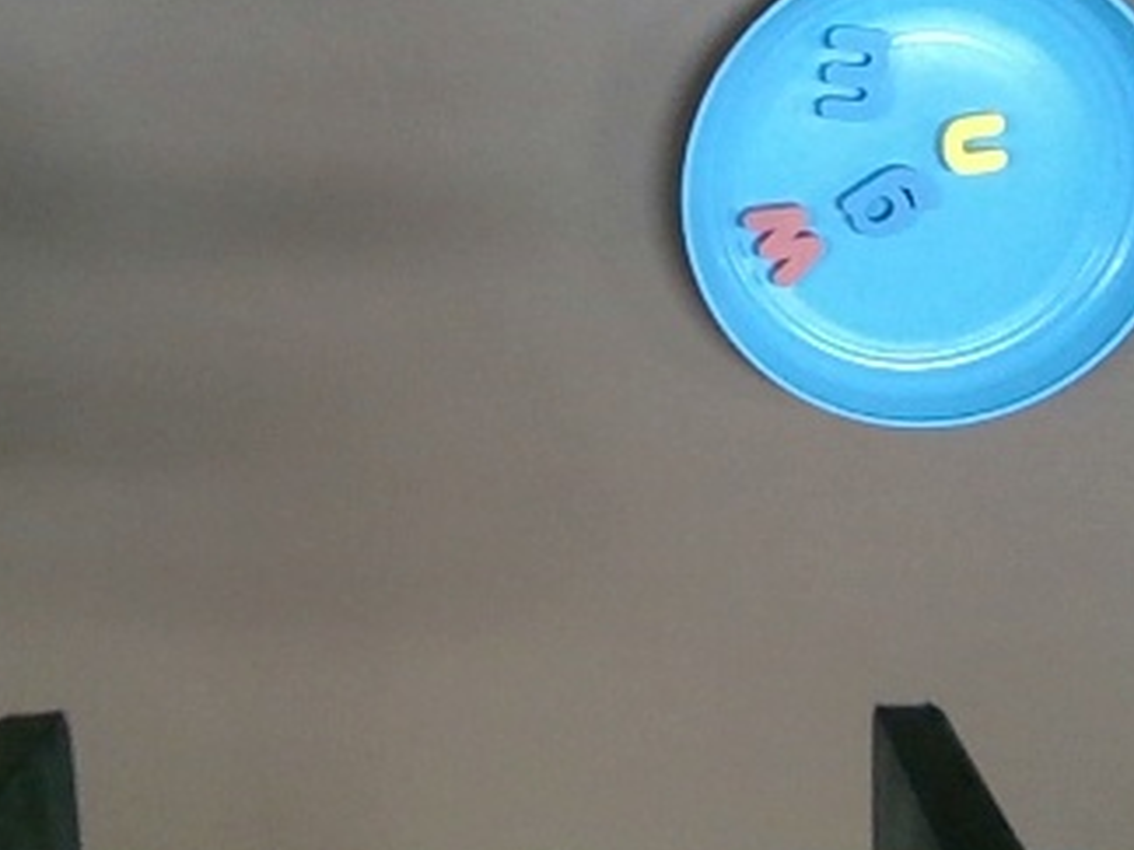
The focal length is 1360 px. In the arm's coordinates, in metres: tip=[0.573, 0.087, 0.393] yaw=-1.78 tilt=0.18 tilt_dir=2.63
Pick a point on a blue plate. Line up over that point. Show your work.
Blue plate: at (1086, 61)
Where the gripper would land: (584, 102)
Gap right in the image: about 0.197 m
Gap up in the image: about 0.017 m
Image right, in the arm's axes = (cos(yaw), sin(yaw)) = (cos(-1.78), sin(-1.78)) = (-0.208, -0.978)
Image up, in the arm's axes = (-sin(yaw), cos(yaw)) = (0.978, -0.208)
Move = gap right * image right + gap up * image up = 0.197 * (-0.208, -0.978) + 0.017 * (0.978, -0.208) = (-0.024, -0.196) m
Goal = tip + move = (0.573, 0.087) + (-0.024, -0.196) = (0.549, -0.109) m
Length of the move = sqrt((-0.024)^2 + (-0.196)^2) = 0.197 m
Already lined up (within 0.02 m)? 0.197 >= 0.02, so no
